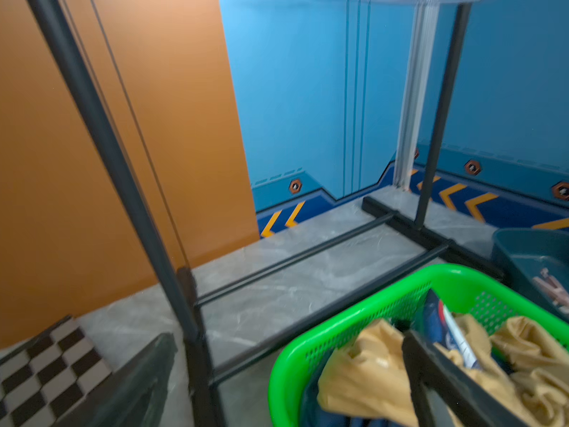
Question: How much space is there between your fingertips and the green basket @ (469,292) (m)? Digits only.
Answer: 0.428

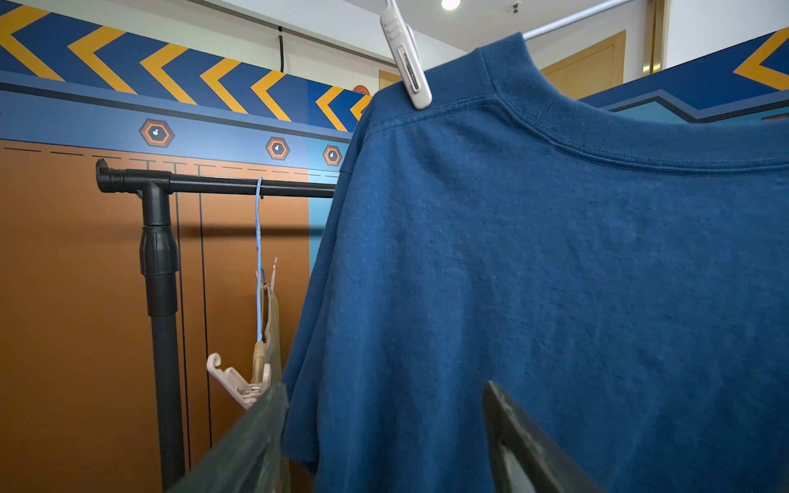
Question: How much space is there between your fingertips and the white clothespin @ (401,31) (m)? Digits only.
Answer: 0.184

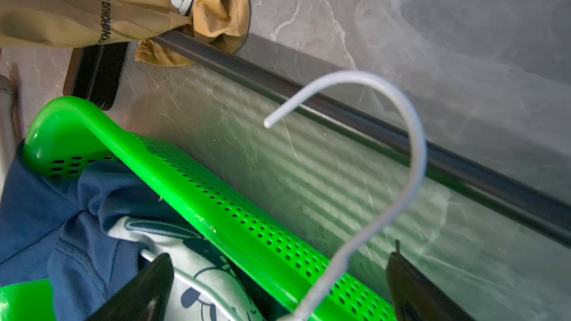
Question: How much space is there between your fingertips and the basket @ (75,136) (m)? Digits only.
Answer: 0.209

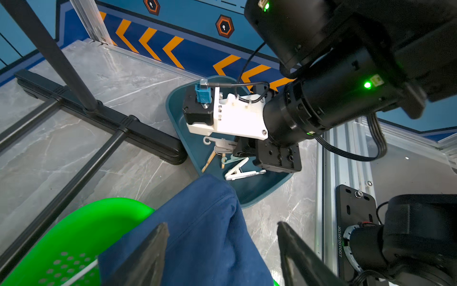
Question: How much space is there between your fingertips and the white clothespin @ (234,174) (m)? Digits only.
Answer: 0.207

